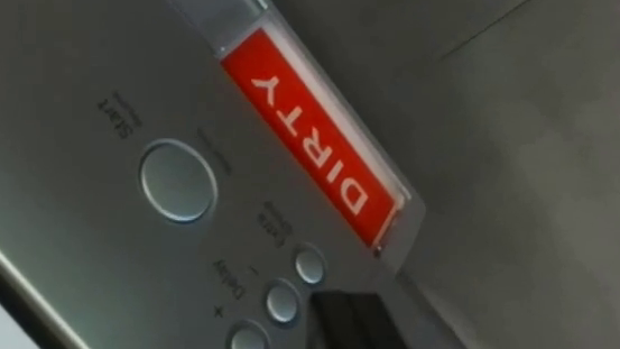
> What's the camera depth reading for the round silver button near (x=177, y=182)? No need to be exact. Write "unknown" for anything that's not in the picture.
That's 0.20 m.
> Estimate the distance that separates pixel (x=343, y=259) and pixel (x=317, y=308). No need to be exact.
That's roughly 0.07 m.
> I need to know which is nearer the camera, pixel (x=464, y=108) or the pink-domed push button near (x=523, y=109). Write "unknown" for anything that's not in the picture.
unknown
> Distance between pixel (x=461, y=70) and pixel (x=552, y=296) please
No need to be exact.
Estimated: 0.30 m.
